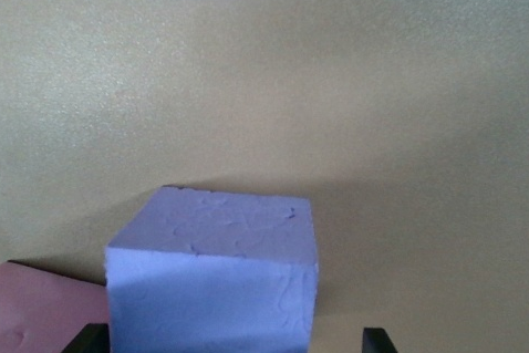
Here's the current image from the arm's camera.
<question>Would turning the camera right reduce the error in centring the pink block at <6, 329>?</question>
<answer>No.</answer>
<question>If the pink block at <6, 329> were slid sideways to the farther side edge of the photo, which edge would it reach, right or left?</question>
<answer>Right.</answer>
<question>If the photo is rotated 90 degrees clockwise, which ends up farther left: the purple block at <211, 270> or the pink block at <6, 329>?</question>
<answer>The pink block.</answer>
